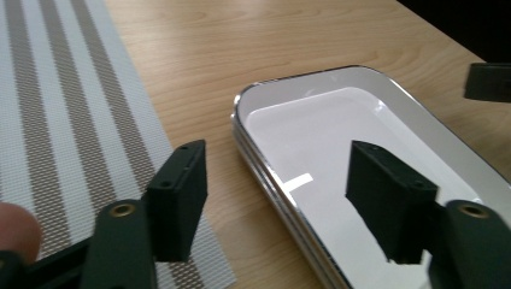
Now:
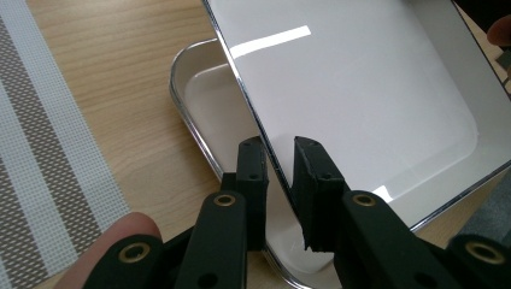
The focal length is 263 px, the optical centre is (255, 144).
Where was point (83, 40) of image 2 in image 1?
[182, 107]
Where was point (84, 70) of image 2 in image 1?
[183, 131]
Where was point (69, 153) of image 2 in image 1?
hidden
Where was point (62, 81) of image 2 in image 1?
[166, 140]
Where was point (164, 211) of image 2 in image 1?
[258, 264]
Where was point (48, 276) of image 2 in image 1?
out of view
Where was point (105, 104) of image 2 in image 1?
hidden
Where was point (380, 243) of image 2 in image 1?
on the gripper
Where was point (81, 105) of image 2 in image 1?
hidden
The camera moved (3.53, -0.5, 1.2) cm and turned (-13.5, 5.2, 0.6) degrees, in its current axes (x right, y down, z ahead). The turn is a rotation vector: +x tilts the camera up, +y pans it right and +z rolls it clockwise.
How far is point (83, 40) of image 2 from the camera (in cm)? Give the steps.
In image 1: (182, 107)
Lens distortion: small
Corrected for the turn = (182, 107) rotated by (13.5, -5.2, -0.6) degrees = (149, 39)
Shift in x = 149 - 83 = 66 px
Pixels from centre = 149 - 255 = -106 px
Depth = (focal length × move right - pixels from centre × move ahead) / shift = (263 × 3.53 - (-106) × 1.2) / 66 = (928.39 - (-127.2)) / 66 = 1055.59 / 66 = 16.0 cm
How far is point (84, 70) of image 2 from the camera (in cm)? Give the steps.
In image 1: (183, 131)
Lens distortion: small
Corrected for the turn = (183, 131) rotated by (13.5, -5.2, -0.6) degrees = (152, 66)
Shift in x = 152 - 84 = 68 px
Pixels from centre = 152 - 255 = -103 px
Depth = (focal length × move right - pixels from centre × move ahead) / shift = (263 × 3.53 - (-103) × 1.2) / 68 = (928.39 - (-123.6)) / 68 = 1051.99 / 68 = 15.5 cm
